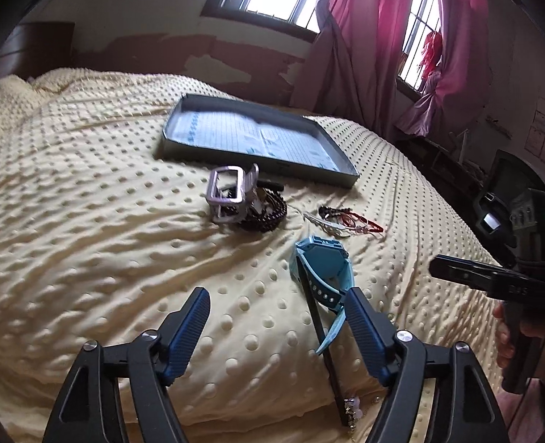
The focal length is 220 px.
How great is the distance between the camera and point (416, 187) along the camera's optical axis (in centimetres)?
47.0

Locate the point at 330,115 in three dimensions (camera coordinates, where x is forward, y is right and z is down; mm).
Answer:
(1151, 328, -616)

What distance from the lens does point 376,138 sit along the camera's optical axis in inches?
28.29

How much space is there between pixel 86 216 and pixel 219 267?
0.130m

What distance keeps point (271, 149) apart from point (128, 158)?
0.261 meters

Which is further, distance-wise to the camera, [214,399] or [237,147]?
[237,147]

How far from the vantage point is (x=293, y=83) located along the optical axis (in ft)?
3.512

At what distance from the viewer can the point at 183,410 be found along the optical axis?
0.307 feet

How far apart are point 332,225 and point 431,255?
19.4 cm

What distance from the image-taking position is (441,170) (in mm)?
1072

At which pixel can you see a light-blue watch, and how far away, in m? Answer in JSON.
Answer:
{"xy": [323, 265], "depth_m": 0.199}

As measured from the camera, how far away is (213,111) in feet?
1.461

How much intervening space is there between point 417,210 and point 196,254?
0.433 m

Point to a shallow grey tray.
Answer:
(346,173)

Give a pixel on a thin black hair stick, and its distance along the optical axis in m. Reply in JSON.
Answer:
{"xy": [330, 367], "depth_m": 0.139}

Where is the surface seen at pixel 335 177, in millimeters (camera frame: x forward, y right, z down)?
(376, 110, -78)

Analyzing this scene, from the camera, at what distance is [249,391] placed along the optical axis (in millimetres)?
114

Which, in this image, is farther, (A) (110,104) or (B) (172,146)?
(A) (110,104)

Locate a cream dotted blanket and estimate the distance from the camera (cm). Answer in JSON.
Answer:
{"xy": [93, 206], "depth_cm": 15.0}

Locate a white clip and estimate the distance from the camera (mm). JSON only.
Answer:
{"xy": [327, 222], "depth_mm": 280}

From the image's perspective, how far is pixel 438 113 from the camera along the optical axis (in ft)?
3.845

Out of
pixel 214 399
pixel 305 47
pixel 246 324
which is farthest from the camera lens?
pixel 305 47
